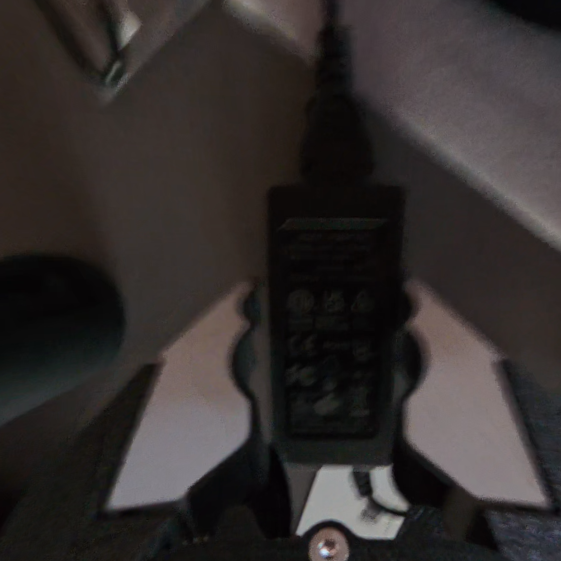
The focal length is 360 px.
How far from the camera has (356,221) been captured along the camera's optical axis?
122 millimetres

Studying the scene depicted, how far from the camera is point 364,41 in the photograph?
13.8cm

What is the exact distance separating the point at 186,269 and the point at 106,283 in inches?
1.34

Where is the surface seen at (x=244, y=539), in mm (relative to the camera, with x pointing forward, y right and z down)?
(52, -5, 38)

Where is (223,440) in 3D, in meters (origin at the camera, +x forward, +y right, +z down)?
(0.071, -0.011, 0.032)

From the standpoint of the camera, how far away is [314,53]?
0.14m

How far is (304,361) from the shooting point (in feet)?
0.42

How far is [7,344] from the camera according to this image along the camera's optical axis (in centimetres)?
11.9

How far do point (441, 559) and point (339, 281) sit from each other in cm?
8.9

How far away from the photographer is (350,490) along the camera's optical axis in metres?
0.16

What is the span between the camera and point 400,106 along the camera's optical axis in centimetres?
13.8

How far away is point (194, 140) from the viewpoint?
6.23 inches

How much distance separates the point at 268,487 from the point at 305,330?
0.293 feet

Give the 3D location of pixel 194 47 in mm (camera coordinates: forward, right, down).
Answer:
(154, -30, -87)

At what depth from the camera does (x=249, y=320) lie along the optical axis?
0.12m

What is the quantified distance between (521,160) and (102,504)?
0.16 metres
